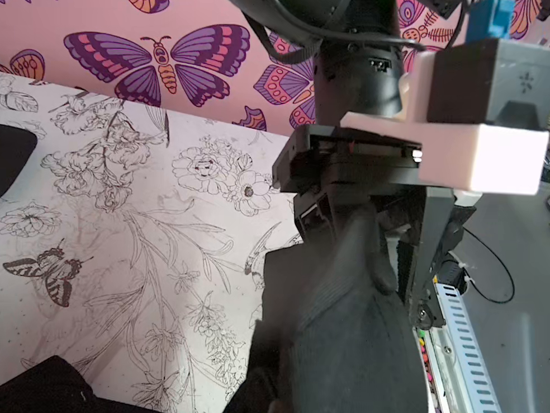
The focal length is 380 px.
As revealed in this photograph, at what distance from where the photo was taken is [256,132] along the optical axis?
2.317 ft

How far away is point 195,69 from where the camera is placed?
27.40 inches

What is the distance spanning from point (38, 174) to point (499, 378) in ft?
2.164

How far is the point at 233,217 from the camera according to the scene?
0.555 meters

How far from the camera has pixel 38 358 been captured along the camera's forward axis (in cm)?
38.3

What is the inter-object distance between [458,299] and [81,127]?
62.8cm

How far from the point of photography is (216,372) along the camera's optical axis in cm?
40.4

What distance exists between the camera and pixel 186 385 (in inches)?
15.33

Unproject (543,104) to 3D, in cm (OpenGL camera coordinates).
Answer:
(9.0, 3.2, -12.0)

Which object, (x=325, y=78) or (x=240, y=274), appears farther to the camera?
(x=240, y=274)

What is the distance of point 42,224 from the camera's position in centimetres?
48.5

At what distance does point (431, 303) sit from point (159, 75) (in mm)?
589

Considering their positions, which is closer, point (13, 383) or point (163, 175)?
point (13, 383)

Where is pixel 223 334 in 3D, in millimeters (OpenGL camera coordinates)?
(-57, -137, -433)

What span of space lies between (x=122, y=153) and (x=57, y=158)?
8.5cm

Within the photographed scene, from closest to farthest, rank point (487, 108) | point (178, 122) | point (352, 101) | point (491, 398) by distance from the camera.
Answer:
point (487, 108) < point (352, 101) < point (491, 398) < point (178, 122)

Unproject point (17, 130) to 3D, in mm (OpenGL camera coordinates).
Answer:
(-367, 101, -568)

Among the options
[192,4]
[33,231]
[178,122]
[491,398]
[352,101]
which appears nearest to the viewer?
[352,101]

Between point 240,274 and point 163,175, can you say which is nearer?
point 240,274

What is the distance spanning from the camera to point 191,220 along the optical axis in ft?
1.762

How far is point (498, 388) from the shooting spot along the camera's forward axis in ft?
1.472

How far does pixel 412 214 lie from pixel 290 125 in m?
0.578

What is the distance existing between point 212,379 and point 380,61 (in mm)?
334
